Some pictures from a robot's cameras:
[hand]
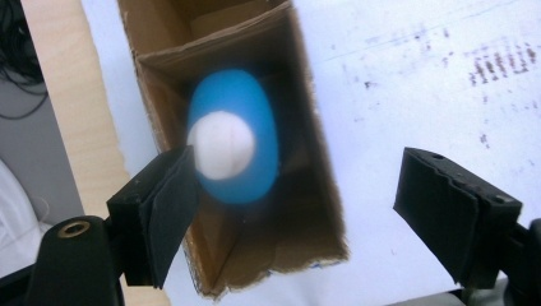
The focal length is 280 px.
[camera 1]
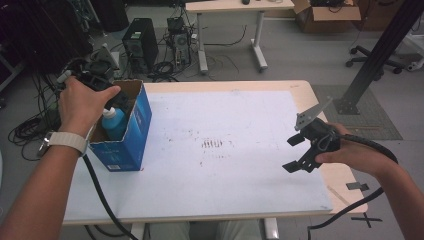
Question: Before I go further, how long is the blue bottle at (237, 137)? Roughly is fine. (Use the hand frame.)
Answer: Based on the photo, the length of the blue bottle at (237, 137) is estimated at 0.08 m.

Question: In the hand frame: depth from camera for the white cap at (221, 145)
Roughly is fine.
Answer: The camera depth at the white cap at (221, 145) is 0.13 m.

